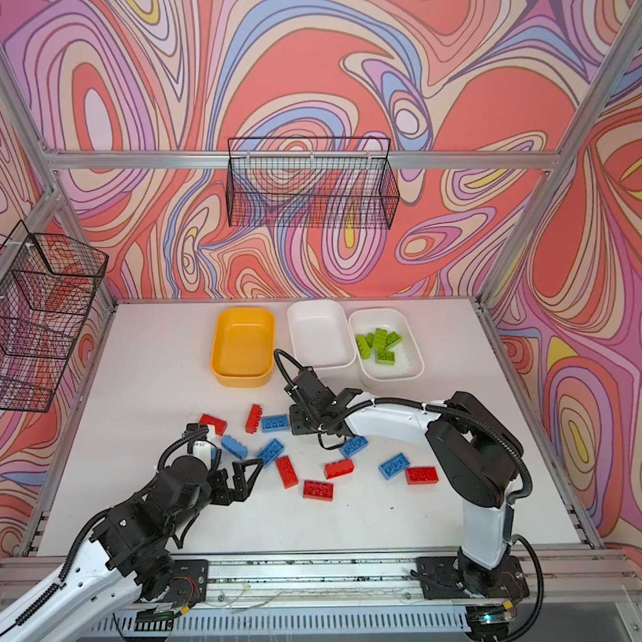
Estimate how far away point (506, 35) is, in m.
0.78
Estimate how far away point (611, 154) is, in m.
0.81
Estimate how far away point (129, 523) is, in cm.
55.7
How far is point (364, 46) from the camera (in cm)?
79.4
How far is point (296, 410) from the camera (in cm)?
86.1
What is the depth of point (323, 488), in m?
0.85
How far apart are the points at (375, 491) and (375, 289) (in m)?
0.64
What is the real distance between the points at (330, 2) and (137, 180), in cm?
56.9
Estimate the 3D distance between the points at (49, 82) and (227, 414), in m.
0.82
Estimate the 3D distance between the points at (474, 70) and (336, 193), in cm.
38.1
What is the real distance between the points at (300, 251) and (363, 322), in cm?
28.2
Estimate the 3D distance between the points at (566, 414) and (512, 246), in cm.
48.3
